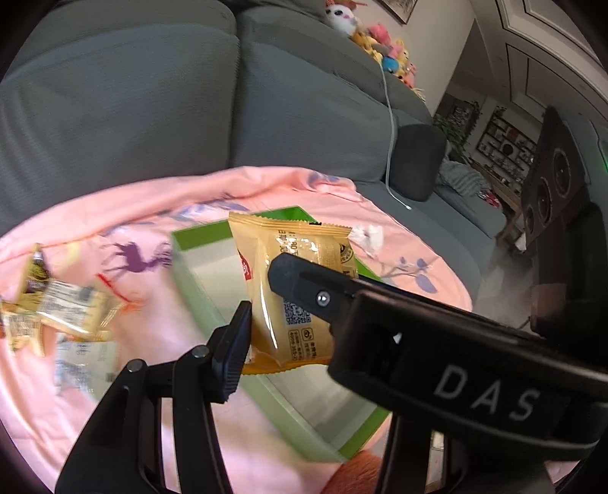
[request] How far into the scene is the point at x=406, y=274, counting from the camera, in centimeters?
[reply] 41.9
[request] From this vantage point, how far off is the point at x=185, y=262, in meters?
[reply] 0.196
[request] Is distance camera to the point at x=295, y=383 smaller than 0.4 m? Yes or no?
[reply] Yes.
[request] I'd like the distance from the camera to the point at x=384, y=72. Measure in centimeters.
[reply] 76.4
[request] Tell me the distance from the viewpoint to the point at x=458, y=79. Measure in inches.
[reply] 109.6
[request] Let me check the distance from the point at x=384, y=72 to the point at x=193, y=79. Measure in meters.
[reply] 0.859
